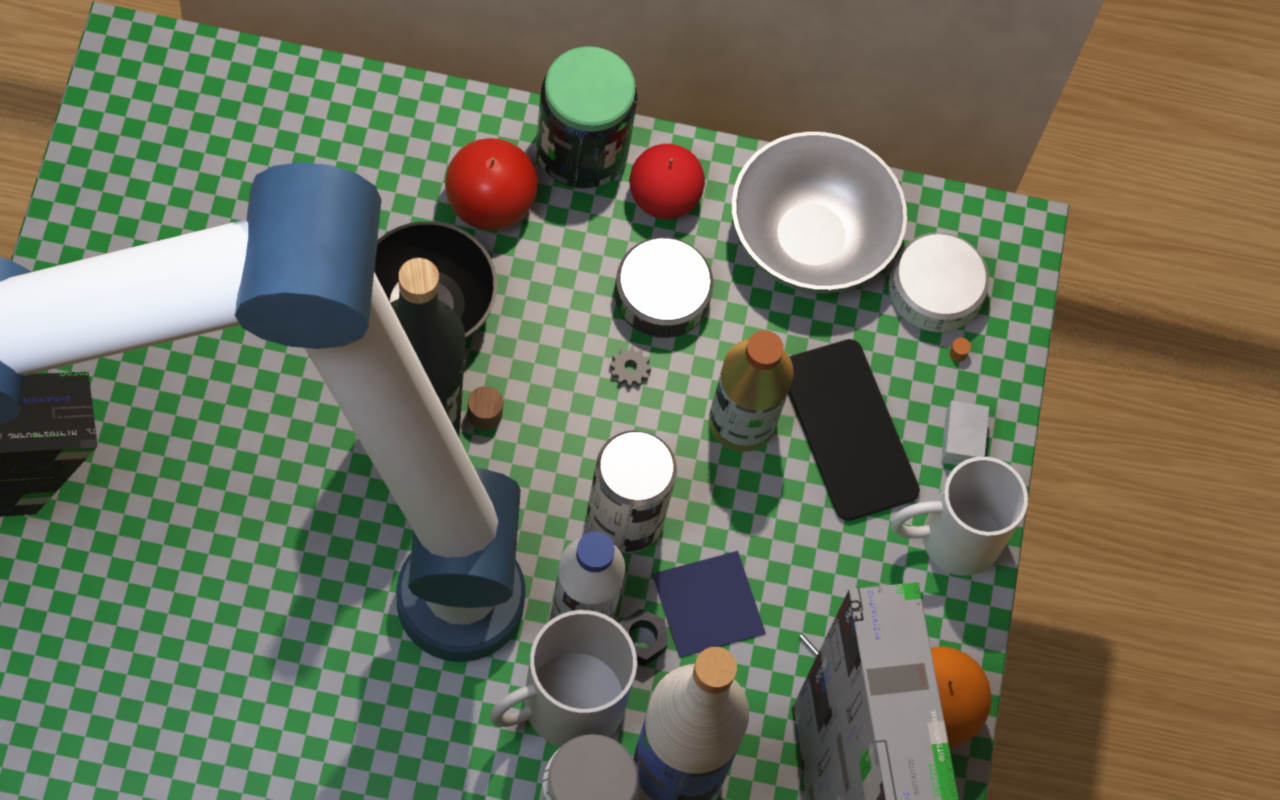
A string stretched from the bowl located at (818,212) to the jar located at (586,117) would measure 25 cm.
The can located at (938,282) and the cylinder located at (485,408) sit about 42 cm from each other.
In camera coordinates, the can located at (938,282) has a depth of 236 cm.
